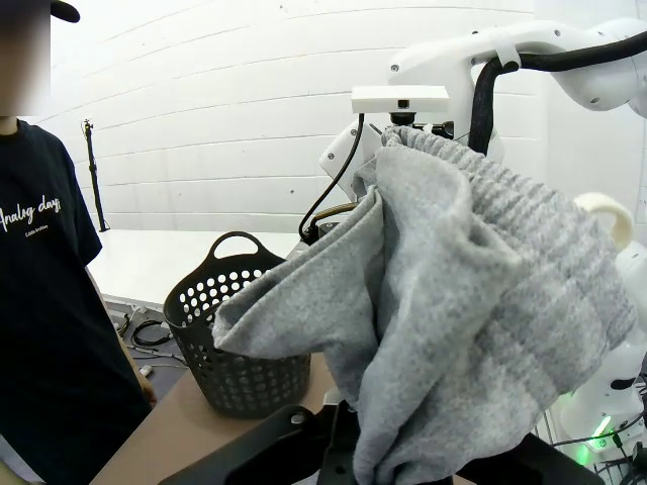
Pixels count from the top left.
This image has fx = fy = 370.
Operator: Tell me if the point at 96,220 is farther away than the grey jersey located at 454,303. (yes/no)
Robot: yes
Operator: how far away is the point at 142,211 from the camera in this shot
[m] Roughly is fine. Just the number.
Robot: 2.04
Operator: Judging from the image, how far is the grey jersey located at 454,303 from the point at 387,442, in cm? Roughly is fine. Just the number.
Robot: 4
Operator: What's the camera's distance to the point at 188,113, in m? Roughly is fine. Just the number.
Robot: 1.76
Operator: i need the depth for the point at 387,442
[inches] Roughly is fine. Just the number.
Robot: 3
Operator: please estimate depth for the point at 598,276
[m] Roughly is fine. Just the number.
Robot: 0.07
